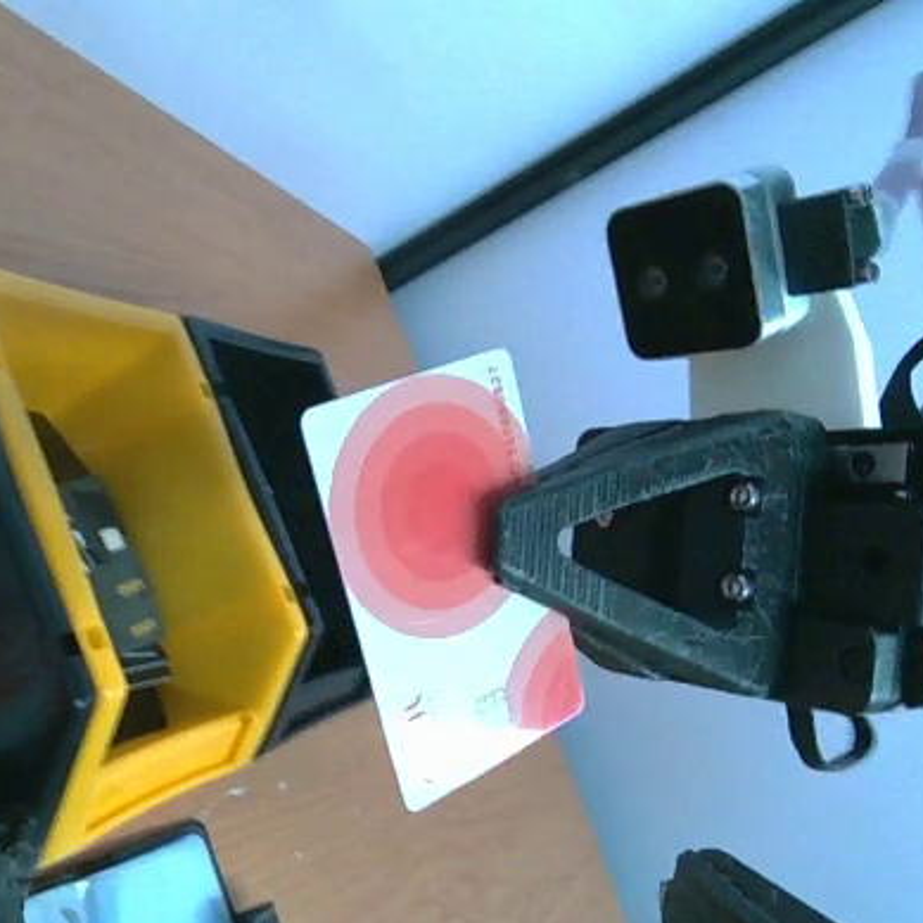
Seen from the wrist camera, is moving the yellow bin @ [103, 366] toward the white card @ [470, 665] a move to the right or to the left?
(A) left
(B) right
B
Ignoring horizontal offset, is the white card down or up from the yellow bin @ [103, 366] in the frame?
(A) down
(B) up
A
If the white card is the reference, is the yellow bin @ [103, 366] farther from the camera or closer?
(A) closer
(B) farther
B
